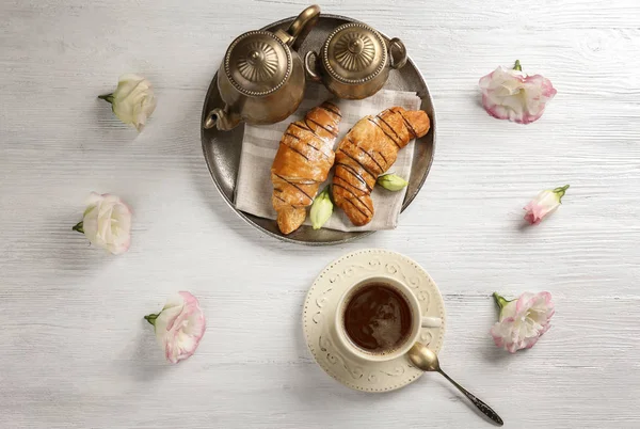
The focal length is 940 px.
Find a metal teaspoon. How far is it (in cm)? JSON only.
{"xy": [433, 365], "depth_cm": 96.8}
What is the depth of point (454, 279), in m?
1.039
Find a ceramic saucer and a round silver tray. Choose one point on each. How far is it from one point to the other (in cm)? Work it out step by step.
Ceramic saucer: at (328, 308), depth ≈ 100.7 cm
Round silver tray: at (233, 142), depth ≈ 100.3 cm
Gap across the image ≈ 20.5 cm
Depth gap = 100.7 - 100.3 = 0.4 cm
Straight-line distance = sqrt(gap across the image^2 + depth gap^2) = sqrt(20.5^2 + 0.4^2) = 20.5 cm
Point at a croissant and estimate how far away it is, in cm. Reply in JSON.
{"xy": [303, 164], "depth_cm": 96.9}
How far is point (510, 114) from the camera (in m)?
1.038
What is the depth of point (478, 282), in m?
1.041
